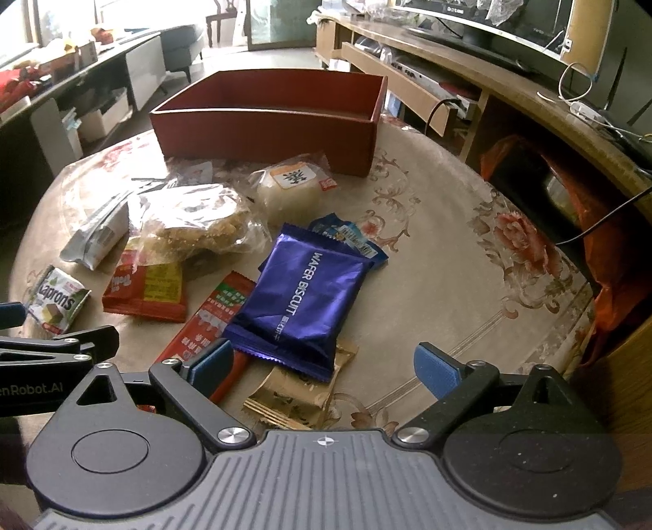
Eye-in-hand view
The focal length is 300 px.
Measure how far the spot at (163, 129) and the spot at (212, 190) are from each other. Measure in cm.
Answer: 17 cm
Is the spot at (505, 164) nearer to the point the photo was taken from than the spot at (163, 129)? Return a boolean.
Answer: False
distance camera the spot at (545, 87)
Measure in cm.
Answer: 43 cm
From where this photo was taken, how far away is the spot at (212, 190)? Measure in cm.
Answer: 24 cm
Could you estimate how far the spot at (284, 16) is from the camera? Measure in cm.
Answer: 195 cm
